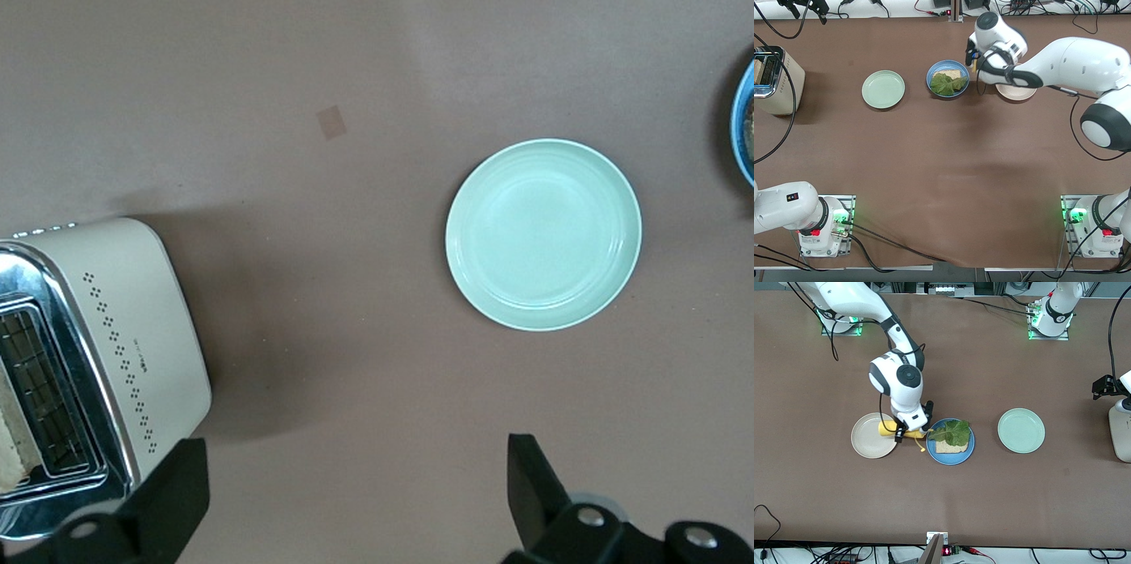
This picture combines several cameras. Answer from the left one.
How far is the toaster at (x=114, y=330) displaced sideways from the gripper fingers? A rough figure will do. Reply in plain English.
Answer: Estimate: 0.22 meters left.
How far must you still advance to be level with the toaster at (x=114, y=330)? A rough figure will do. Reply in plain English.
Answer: 0.26 meters from the fingertips.
